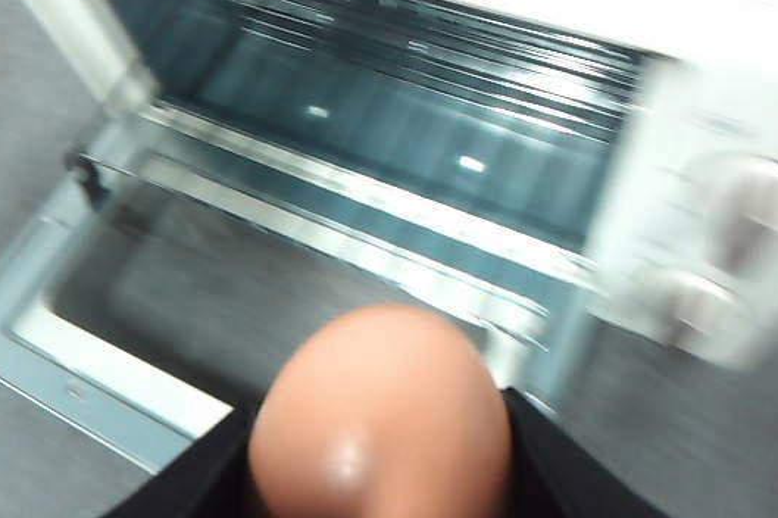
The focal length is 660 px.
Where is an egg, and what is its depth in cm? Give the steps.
Position in the image: (380, 449)
Opposite edges: (249, 458), (509, 458)
Size in pixels = 509 - 249 = 260 px
True size ≈ 3.9 cm
Distance from the camera = focal length · true size / size in pixels = 660 · 3.9 / 260 = 9.9 cm
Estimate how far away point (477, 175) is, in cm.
37.7
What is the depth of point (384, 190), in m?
0.332
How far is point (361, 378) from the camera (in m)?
0.097
